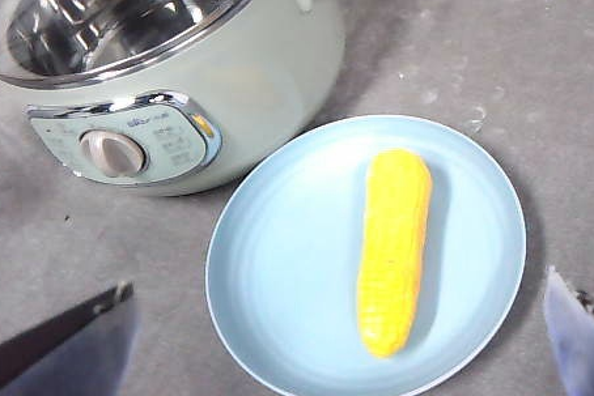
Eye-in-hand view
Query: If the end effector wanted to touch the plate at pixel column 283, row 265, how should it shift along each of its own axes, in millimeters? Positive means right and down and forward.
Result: (-41, 118, 228)
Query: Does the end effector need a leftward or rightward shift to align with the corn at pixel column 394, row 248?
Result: right
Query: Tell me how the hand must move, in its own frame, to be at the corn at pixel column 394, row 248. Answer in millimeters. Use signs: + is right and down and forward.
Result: (28, 84, 186)
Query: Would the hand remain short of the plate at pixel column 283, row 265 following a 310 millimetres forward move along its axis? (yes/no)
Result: No
